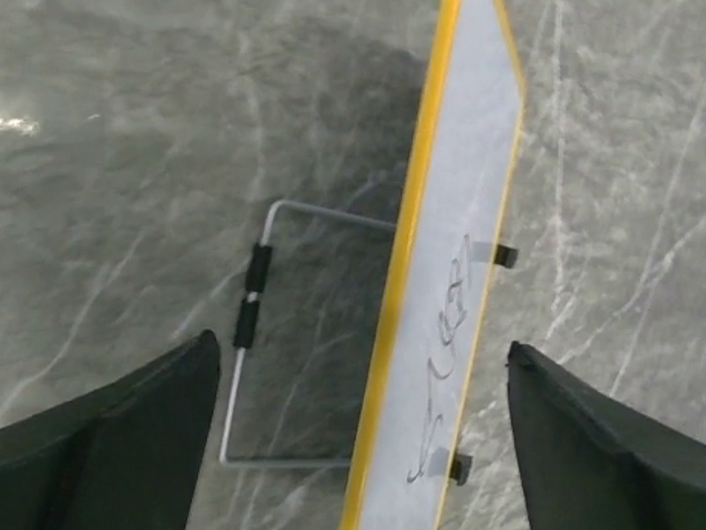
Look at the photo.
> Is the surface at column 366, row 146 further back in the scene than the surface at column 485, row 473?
Nope.
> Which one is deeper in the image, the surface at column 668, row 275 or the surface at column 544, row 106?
surface at column 668, row 275
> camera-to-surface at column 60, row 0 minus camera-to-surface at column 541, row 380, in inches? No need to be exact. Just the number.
6
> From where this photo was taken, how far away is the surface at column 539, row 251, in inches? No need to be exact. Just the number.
17
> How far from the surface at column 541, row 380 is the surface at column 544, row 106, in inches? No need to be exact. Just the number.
14
